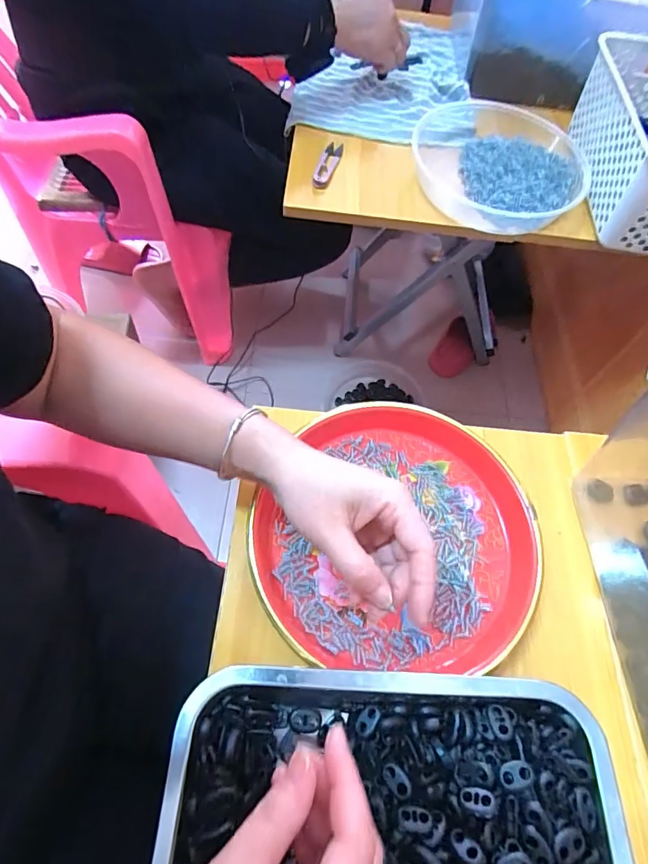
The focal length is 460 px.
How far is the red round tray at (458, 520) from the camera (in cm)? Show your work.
Edge pixels: (246, 540), (540, 540)
Real span ≈ 23.7 cm
Span in the image = 540 − 246 = 294 px
Distance = focal length × real span ÷ span in the image = 460 × 23.7 ÷ 294 = 37.1 cm
